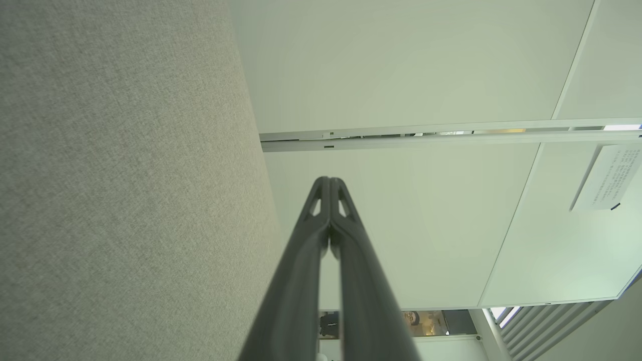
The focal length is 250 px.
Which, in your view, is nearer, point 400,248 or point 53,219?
point 53,219

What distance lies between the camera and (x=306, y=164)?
0.914m

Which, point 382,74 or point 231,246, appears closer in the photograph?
point 231,246

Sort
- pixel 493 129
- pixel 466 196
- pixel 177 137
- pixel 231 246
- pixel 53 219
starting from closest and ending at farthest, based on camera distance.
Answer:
pixel 53 219 < pixel 177 137 < pixel 231 246 < pixel 493 129 < pixel 466 196

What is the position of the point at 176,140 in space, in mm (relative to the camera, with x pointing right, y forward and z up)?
(-129, 217, 29)

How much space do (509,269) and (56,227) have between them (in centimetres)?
141.6

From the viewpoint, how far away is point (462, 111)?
0.764 meters

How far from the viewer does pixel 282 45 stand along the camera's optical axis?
70.7cm

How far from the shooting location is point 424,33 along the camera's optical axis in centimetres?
66.2

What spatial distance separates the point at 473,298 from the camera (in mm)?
1168

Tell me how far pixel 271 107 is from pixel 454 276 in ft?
3.593

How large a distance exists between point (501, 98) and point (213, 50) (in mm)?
821

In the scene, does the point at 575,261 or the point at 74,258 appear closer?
the point at 74,258

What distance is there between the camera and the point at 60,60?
12.6cm

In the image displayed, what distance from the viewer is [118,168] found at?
0.162 metres

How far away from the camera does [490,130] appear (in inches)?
31.17

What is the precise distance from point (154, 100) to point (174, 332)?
0.203 metres

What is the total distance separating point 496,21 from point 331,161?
62.6cm

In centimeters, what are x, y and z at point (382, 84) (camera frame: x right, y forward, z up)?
(18.9, 74.3, 26.9)

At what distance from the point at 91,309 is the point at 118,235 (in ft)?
0.154

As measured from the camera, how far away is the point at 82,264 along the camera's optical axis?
14.0cm

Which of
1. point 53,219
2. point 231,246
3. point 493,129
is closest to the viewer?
point 53,219

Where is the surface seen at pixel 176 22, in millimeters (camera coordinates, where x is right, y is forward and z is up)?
(-132, 217, 137)
